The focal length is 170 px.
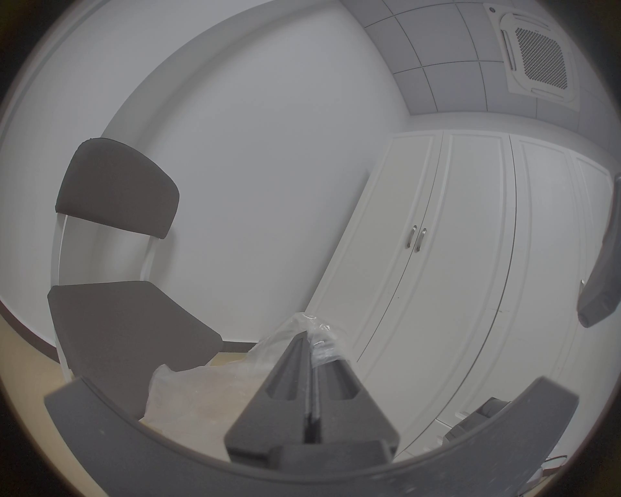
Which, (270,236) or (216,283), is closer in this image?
(216,283)

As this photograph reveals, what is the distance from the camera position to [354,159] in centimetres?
112.7

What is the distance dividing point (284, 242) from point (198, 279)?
19.52 inches

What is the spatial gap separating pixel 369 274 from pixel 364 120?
120.0cm

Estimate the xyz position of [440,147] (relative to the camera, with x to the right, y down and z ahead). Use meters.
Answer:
(0.718, -0.557, 0.680)

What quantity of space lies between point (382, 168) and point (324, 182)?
37.6cm

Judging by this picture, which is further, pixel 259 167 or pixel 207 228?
pixel 259 167

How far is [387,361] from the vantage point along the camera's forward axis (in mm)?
548

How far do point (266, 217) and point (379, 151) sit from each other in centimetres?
117.2

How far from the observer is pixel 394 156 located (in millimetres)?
880

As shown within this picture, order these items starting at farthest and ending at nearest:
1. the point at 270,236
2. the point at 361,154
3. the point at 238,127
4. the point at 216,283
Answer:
the point at 361,154 > the point at 270,236 > the point at 216,283 > the point at 238,127

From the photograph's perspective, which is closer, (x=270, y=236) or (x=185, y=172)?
(x=185, y=172)

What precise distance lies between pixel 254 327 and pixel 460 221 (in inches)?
48.68

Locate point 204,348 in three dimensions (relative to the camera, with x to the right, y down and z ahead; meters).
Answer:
(-0.269, 0.255, 0.342)

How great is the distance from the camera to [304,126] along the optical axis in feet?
2.690

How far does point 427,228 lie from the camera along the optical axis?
0.637m

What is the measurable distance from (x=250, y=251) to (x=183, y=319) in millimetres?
491

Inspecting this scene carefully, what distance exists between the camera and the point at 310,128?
0.847 metres

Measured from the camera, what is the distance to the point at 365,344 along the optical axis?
63.7 centimetres

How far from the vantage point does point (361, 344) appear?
646 millimetres

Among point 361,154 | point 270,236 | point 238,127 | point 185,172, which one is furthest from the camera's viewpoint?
point 361,154

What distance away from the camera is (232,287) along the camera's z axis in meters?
0.820

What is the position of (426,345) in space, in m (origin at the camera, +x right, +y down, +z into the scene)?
(0.428, 0.355, 0.484)
